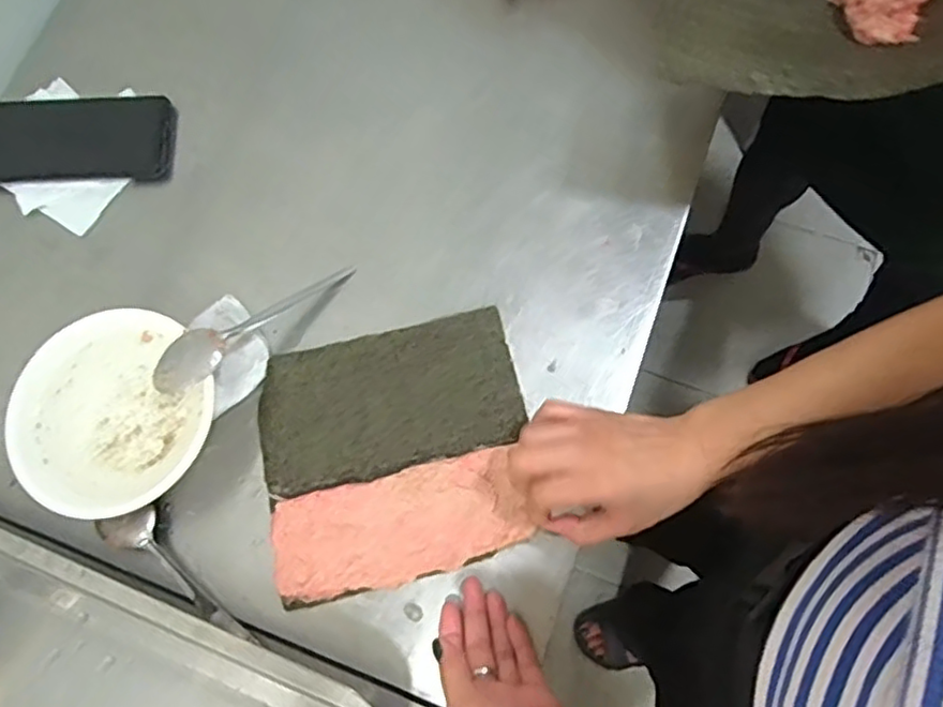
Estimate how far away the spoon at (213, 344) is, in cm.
50.8
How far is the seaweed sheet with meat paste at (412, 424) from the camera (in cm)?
48.7
